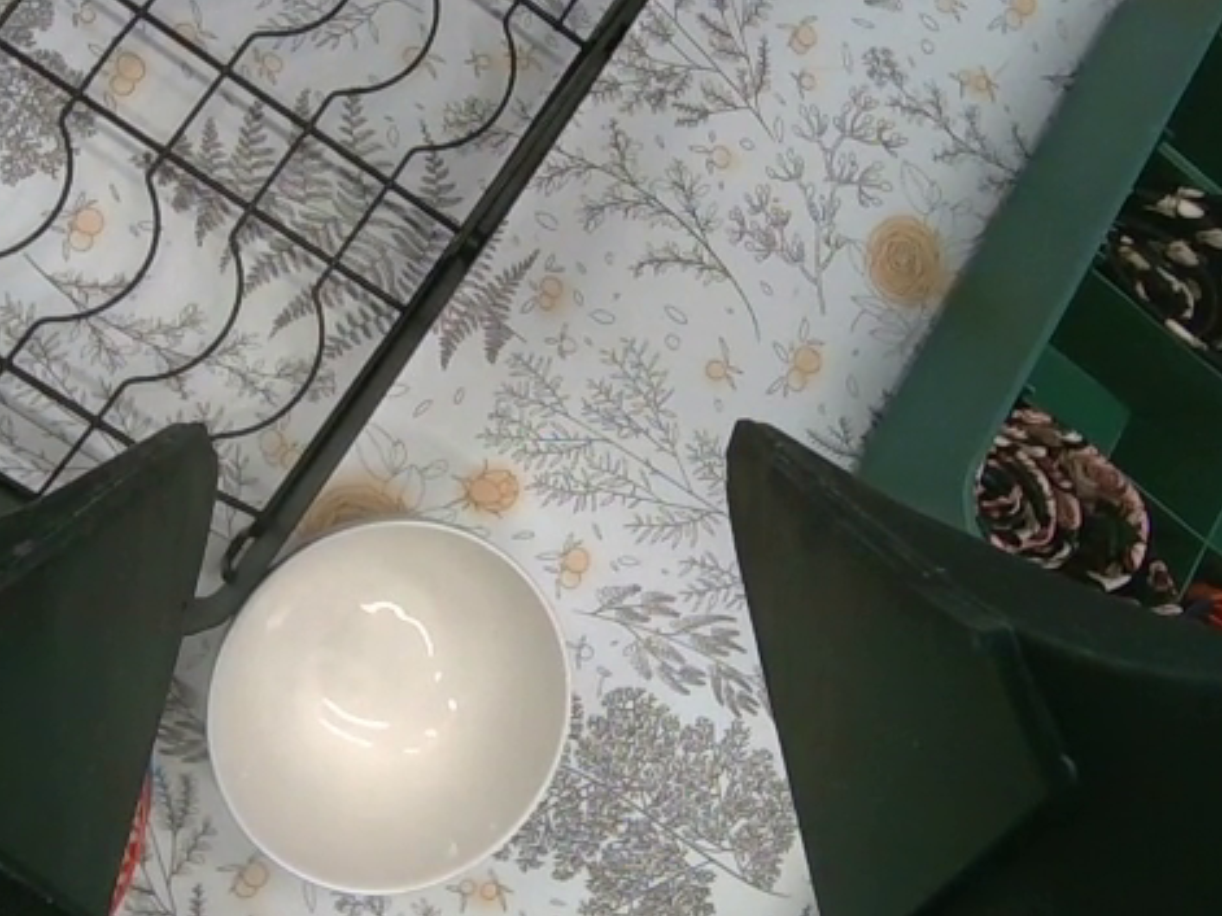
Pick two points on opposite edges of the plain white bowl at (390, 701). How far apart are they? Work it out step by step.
Real size ≈ 11.8 cm
Edges: (304, 877), (475, 536)
Apparent size = √((475 - 304)² + (877 - 536)²) = 381 px
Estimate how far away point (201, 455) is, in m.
0.145
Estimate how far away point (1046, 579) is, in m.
0.088
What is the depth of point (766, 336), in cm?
43.1
